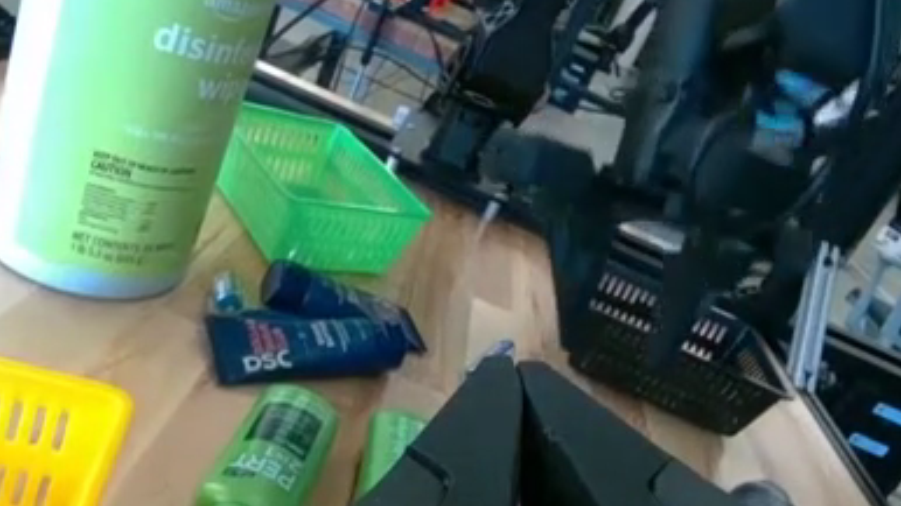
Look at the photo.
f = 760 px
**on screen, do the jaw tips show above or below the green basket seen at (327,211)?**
below

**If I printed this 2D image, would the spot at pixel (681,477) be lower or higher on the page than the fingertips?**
lower

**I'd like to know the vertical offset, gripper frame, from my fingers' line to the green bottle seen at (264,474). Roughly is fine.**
12 centimetres down

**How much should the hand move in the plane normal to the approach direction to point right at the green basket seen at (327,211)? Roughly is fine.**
8 centimetres left and 7 centimetres down

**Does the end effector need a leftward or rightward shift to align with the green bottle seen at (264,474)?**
left

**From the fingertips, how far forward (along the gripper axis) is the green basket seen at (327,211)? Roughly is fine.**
37 centimetres

